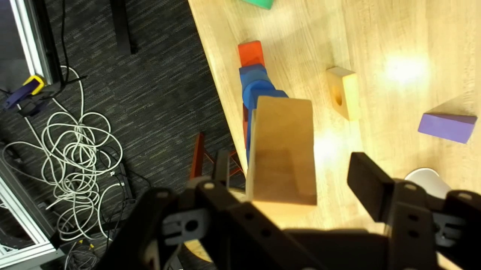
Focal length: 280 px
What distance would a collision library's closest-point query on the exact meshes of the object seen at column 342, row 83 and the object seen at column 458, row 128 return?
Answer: 16.3 cm
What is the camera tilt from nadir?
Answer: 22 degrees
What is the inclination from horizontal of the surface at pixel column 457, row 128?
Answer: 31 degrees
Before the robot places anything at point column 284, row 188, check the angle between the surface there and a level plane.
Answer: 49 degrees
